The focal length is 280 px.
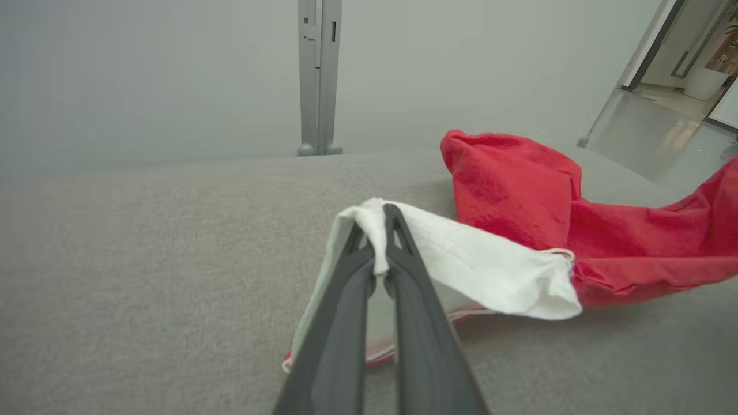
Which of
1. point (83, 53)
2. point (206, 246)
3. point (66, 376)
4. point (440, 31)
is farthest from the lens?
point (440, 31)

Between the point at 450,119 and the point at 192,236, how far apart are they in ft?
2.295

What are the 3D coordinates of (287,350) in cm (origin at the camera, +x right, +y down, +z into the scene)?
(-5.0, 9.3, 16.9)

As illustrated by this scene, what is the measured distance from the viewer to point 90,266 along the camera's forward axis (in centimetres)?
19.6

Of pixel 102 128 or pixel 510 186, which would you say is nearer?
pixel 510 186

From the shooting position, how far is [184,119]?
550 millimetres

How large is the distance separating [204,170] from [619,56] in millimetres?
1179

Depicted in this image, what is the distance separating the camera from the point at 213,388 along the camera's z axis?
14.9 cm

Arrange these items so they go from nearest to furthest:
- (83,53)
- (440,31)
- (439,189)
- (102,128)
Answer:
(439,189) < (83,53) < (102,128) < (440,31)

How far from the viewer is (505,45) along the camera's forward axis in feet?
2.264

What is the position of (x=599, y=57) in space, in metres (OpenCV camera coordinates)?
(0.694, -0.427, 0.815)

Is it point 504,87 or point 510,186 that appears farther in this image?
point 504,87

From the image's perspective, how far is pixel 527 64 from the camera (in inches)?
29.33

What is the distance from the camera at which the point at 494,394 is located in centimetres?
16.6

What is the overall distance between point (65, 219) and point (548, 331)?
405 mm

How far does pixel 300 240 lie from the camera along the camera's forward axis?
242mm

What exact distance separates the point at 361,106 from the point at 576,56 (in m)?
0.658

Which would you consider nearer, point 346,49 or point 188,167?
point 188,167

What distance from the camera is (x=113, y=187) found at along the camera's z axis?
27.6cm

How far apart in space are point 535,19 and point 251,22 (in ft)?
2.168

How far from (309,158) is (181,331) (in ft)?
0.803

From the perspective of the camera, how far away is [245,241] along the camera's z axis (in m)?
0.233

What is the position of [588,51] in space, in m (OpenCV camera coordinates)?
(0.635, -0.429, 0.786)
